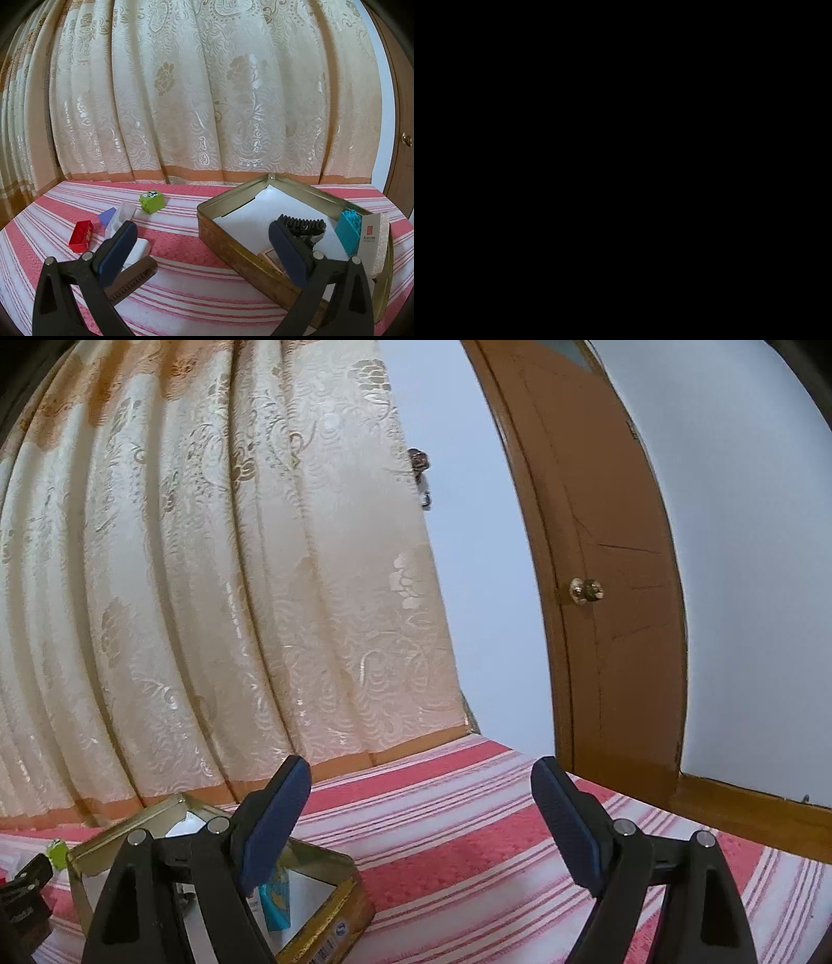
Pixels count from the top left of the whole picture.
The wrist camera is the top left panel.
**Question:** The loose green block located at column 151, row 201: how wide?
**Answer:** The loose green block located at column 151, row 201: about 5.1 cm.

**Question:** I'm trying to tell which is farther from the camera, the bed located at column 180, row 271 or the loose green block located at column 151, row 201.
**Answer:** The loose green block, I'd say.

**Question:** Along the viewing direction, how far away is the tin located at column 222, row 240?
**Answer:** Around 17.4 cm.

